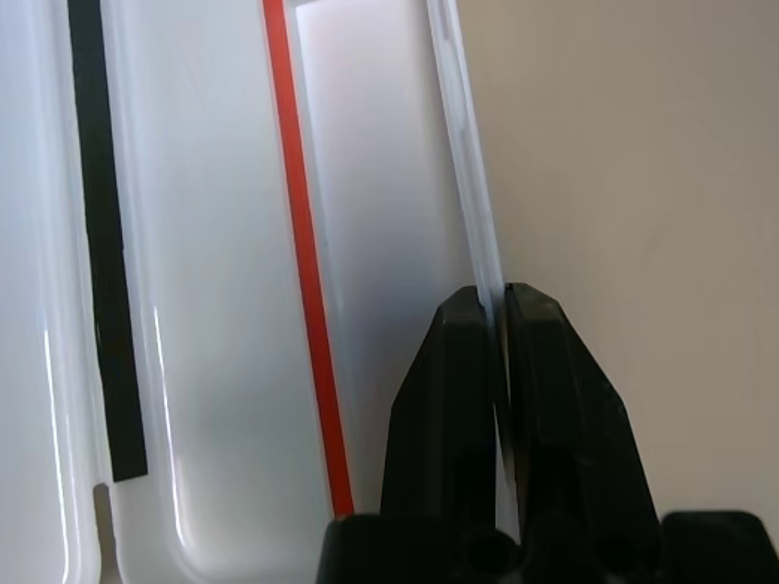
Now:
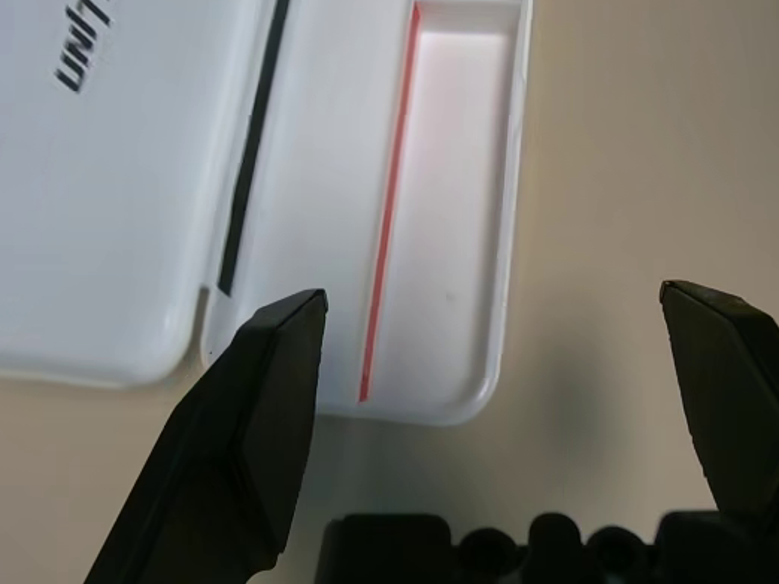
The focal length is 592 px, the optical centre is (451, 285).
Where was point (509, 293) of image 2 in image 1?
hidden
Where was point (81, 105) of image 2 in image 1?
out of view
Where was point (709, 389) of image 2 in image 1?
on the gripper
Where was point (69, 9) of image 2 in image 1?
out of view
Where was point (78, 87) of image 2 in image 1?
out of view
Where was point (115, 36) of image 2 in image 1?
out of view
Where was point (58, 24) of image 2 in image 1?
out of view
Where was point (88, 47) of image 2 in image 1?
out of view
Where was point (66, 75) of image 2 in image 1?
out of view
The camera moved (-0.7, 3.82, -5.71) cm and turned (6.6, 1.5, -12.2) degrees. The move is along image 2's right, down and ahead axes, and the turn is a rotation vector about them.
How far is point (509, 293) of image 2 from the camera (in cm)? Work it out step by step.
Match in image 1: hidden, so can't triangulate
Depth ≈ 18.3 cm
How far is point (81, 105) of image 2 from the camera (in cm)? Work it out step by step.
Match in image 1: out of view, so can't triangulate
Depth ≈ 15.0 cm
